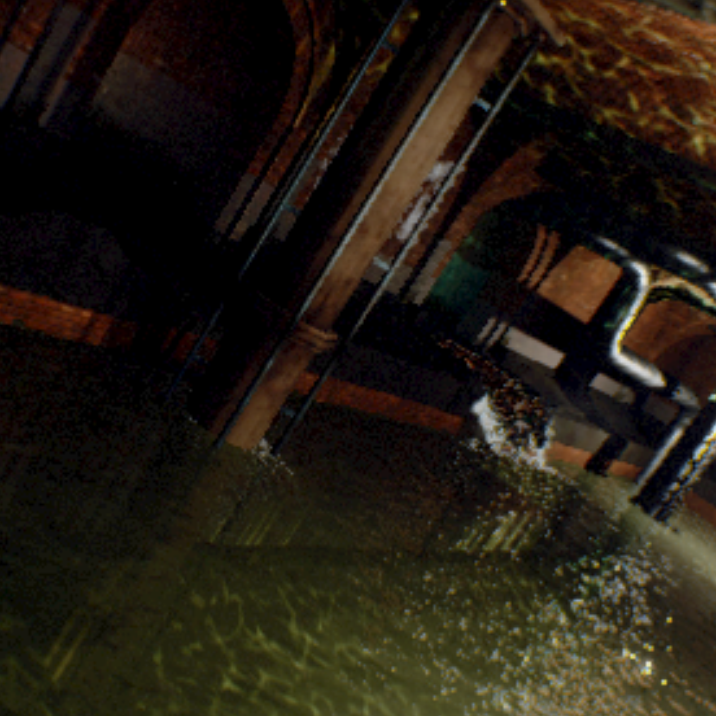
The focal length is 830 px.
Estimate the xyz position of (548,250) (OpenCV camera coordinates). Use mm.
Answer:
(4583, -2787, 21441)

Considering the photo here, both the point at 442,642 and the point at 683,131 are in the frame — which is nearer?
the point at 683,131

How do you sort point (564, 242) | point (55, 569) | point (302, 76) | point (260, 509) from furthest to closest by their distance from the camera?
1. point (564, 242)
2. point (260, 509)
3. point (302, 76)
4. point (55, 569)

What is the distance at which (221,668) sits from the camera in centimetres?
1286

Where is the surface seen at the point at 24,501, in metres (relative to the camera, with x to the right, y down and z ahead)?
(-4.50, 1.90, 10.74)

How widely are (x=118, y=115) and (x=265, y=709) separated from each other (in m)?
11.6

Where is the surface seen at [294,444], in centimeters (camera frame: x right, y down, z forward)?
(-119, 144, 1443)

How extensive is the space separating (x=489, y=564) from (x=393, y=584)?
546cm

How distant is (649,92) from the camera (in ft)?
31.2

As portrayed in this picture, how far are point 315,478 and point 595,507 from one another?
50.4 ft

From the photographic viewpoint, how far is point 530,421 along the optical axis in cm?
2062

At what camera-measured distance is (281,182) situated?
1381 centimetres

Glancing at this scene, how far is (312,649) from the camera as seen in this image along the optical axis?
1499 centimetres

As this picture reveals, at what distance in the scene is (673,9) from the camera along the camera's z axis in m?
5.97

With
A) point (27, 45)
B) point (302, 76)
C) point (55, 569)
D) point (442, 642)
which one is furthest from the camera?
point (442, 642)

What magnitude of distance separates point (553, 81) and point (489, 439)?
1097cm

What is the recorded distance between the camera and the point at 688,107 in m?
9.29

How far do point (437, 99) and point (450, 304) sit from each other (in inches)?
561

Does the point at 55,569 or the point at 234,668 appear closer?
the point at 55,569

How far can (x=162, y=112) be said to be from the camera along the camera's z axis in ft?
52.0

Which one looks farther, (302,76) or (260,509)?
(260,509)

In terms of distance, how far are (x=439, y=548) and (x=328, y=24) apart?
13399 mm

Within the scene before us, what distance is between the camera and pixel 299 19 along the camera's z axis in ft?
40.5
